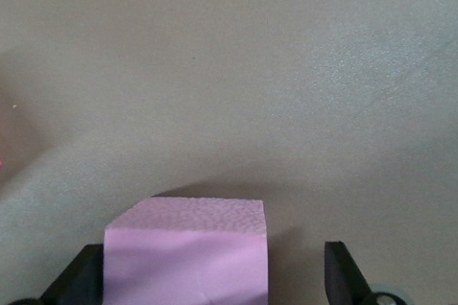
From the wrist camera view, how far is the pale pink block near <186, 274> from the fingertips? Give it in millimetres. Just the number. 32
